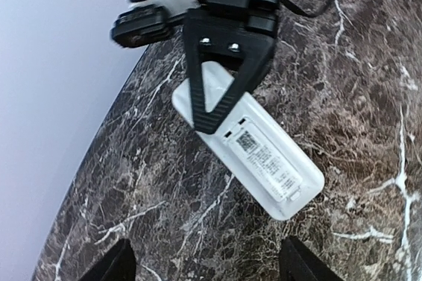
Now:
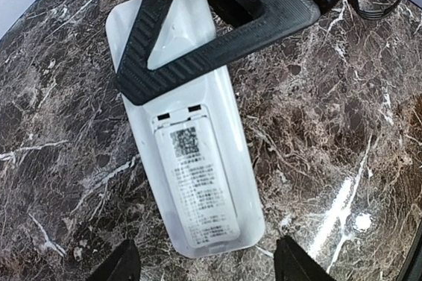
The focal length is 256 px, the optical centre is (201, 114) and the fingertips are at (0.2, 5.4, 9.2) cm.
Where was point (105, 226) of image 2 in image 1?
[207, 255]
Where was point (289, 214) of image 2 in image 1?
[352, 197]
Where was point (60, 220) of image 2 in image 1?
[169, 262]
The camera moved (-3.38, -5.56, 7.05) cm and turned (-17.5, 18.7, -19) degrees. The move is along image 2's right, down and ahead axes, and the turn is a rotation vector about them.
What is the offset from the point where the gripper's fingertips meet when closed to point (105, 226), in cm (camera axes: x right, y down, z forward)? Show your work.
Same point in image 1: (207, 255)
Lens distortion: significant, but it mostly cancels in the depth
With the camera's turn undone = (207, 255) rotated by (17.5, -18.7, 19) degrees = (93, 153)
Parallax in y = 153 - 226 = -73 px
Pixels from centre = 153 - 114 = 39 px
Depth = (focal length × move down - pixels from centre × move ahead) / parallax = (256 × (-5.56) - 39 × 7.05) / (-73) = (-1423.36 - 274.95) / (-73) = -1698.31 / (-73) = 23.3 cm
Right of the camera ≈ -9.9 cm
Down from the camera ≈ 11.5 cm
From the fingertips = (right, down, depth) - fingertips = (-9.9, 11.5, 23.3) - (0.2, 5.4, 9.2) = (-10.1, 6.1, 14.1) cm
Is that point where the fingertips would close? no
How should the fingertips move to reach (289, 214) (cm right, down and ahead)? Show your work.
Same point in image 1: (352, 197)
Lens distortion: too large to triangulate
Depth ≈ 23.6 cm
Right of the camera ≈ 8.9 cm
Down from the camera ≈ 10.1 cm
From the fingertips = (right, down, depth) - fingertips = (8.9, 10.1, 23.6) - (0.2, 5.4, 9.2) = (8.7, 4.7, 14.4) cm
Is that point where the fingertips would close? no
